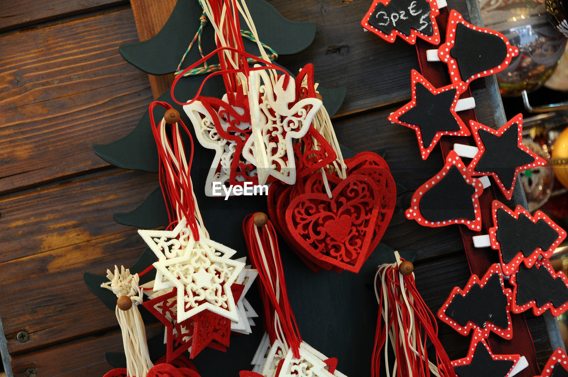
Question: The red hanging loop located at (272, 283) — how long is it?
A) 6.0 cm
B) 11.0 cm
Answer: B

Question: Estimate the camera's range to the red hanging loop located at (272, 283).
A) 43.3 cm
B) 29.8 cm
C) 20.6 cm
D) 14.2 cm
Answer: A

